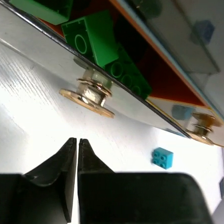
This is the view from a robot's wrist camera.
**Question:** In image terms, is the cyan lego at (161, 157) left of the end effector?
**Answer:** no

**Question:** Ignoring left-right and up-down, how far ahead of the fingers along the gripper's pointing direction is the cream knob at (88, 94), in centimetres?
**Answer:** 1.0 centimetres or so.

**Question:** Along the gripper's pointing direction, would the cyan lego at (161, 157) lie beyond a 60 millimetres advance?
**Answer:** yes

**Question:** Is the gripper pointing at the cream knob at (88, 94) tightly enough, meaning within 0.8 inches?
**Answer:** no

